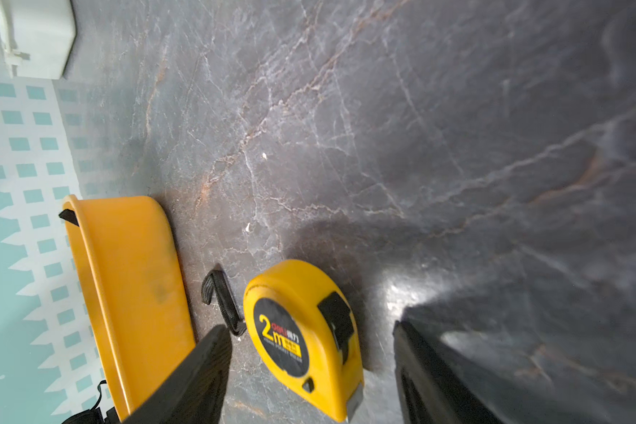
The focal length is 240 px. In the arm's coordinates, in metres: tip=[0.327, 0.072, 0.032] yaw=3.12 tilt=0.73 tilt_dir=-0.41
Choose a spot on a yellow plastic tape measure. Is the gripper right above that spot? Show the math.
Yellow plastic tape measure: at (299, 315)
Where the gripper would land: (311, 343)
Gap right in the image ≈ -0.005 m
Gap up in the image ≈ 0.010 m
Image right, in the arm's axes = (cos(yaw), sin(yaw)) = (cos(3.12), sin(3.12)) = (-1.000, 0.022)
Image up, in the arm's axes = (-sin(yaw), cos(yaw)) = (-0.022, -1.000)
Move = gap right * image right + gap up * image up = -0.005 * (-1.000, 0.022) + 0.010 * (-0.022, -1.000) = (0.005, -0.010) m
Goal = tip + move = (0.327, 0.072) + (0.005, -0.010) = (0.332, 0.062) m
Distance to move = sqrt(0.005^2 + (-0.010)^2) = 0.011 m
Lined up (within 0.02 m)? 0.011 < 0.02, so yes
